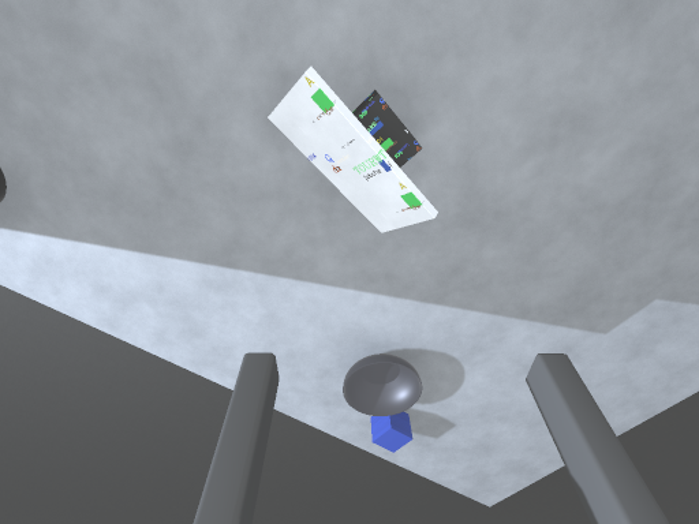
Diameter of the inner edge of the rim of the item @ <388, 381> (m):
0.112 m
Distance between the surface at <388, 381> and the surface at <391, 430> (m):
0.075 m
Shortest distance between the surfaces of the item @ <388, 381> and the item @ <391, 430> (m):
0.023 m
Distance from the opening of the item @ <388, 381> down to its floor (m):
0.037 m
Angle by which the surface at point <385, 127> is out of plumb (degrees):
90°
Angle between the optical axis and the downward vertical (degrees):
30°
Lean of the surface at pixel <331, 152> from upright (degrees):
48°
